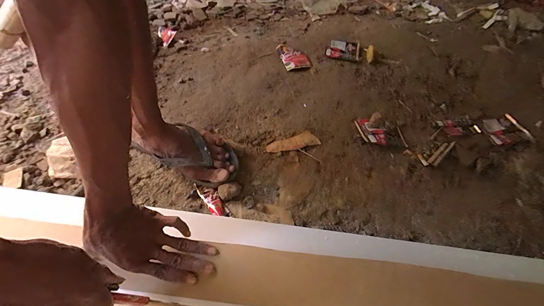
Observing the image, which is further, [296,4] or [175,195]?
[296,4]

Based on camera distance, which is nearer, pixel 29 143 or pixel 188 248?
pixel 188 248

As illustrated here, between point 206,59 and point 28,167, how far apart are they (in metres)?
0.481

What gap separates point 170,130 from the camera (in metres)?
0.526

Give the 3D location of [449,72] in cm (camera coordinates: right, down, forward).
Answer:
(50.9, -23.1, 78.0)

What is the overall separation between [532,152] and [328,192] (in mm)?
458

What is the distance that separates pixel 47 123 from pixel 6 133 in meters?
0.075

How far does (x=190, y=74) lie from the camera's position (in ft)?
2.405

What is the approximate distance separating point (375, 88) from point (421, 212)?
0.355m

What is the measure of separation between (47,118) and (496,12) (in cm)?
137.7

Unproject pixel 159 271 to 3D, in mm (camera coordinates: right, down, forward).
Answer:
(-160, 168, 384)

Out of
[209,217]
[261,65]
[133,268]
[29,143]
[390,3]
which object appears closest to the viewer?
[133,268]

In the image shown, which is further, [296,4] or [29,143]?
[296,4]

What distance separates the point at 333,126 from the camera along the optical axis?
641 mm

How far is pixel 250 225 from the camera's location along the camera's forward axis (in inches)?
18.03

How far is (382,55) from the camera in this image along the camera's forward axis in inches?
30.25

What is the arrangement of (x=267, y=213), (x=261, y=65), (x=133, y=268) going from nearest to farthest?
(x=133, y=268) < (x=267, y=213) < (x=261, y=65)

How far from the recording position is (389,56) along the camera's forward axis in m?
0.784

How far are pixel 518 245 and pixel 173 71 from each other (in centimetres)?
85.1

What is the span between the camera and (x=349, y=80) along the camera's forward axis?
0.738m

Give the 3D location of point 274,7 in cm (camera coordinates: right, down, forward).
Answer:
(0.9, -51.3, 96.0)

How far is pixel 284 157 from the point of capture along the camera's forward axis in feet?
1.944

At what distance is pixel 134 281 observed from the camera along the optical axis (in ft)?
1.231
